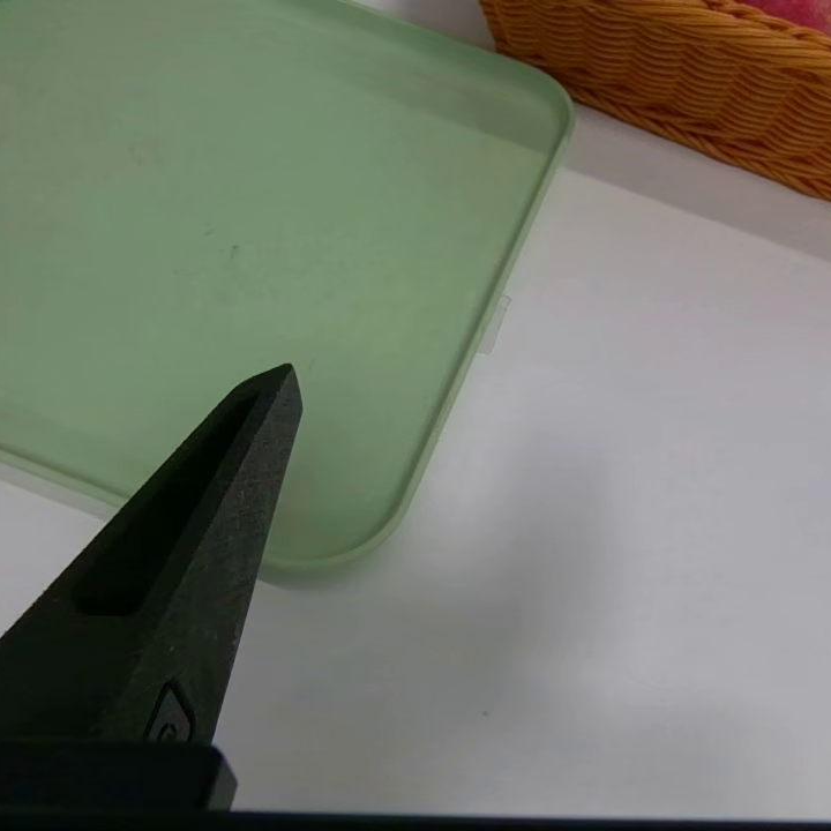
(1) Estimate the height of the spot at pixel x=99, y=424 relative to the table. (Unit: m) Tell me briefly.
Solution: Its height is 0.000 m.
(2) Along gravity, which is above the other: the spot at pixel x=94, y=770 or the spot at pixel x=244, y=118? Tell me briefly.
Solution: The spot at pixel x=94, y=770 is higher.
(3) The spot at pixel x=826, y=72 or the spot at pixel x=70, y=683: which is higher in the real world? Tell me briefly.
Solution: The spot at pixel x=70, y=683 is higher.
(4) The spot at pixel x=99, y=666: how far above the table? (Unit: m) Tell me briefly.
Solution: It's 0.179 m up.
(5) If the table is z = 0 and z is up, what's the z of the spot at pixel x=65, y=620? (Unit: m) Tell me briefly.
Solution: It's 0.175 m up.
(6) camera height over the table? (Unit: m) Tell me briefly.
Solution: The camera is at 0.252 m.
